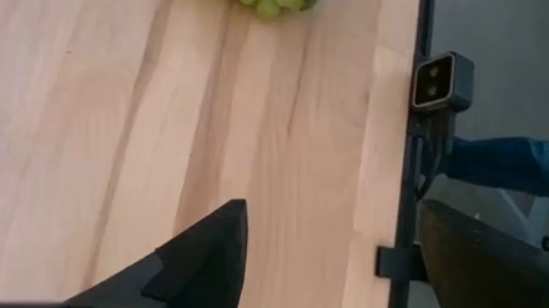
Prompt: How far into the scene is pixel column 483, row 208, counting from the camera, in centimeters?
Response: roughly 134.2 centimeters

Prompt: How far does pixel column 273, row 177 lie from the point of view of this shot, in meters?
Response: roughly 0.311 meters

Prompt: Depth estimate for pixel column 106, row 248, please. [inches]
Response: roughly 10.3 inches

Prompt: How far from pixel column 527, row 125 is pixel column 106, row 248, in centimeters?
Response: roughly 181.8 centimeters

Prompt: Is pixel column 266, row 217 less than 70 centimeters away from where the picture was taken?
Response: yes

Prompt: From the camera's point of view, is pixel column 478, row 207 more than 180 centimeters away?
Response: no

